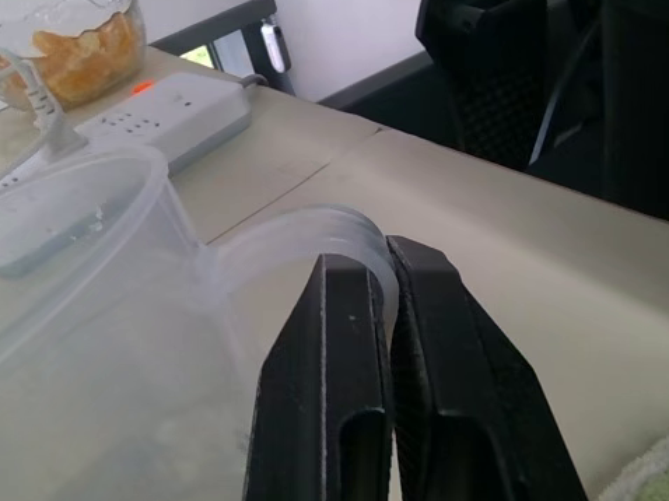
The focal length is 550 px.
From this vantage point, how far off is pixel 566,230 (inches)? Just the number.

9.1

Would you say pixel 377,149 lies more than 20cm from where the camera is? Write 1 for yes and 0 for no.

1

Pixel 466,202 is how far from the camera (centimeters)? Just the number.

26.1

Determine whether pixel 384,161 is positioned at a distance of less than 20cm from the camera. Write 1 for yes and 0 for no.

0

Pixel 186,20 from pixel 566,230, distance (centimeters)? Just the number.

73.3

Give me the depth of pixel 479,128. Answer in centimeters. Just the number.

85.6

